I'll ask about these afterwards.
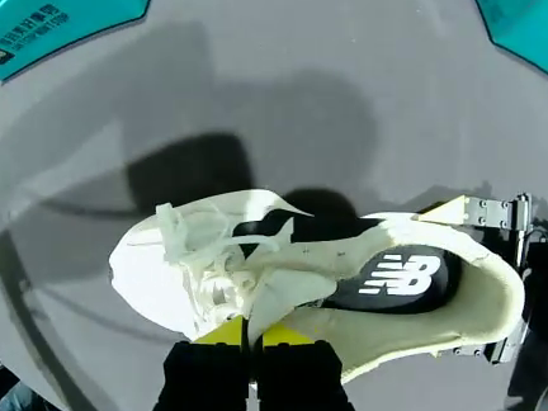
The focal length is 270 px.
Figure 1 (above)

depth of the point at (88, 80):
9.3 in
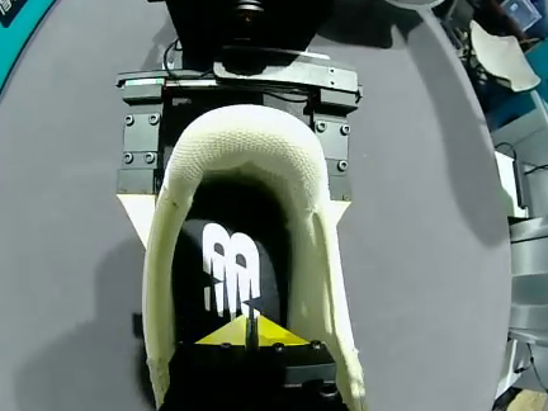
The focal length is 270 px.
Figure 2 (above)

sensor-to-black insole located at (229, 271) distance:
5.1 in
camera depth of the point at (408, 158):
9.0 in
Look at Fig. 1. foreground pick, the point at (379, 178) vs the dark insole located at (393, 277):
the dark insole located at (393, 277)
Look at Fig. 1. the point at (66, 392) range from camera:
10.2 in
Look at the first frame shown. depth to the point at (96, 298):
9.5 in
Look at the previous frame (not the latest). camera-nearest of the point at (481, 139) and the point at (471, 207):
the point at (471, 207)
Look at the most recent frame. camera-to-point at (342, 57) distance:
9.4 in
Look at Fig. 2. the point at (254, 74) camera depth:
4.7 in
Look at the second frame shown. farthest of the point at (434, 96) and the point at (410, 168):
the point at (434, 96)
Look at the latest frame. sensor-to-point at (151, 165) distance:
4.9 in
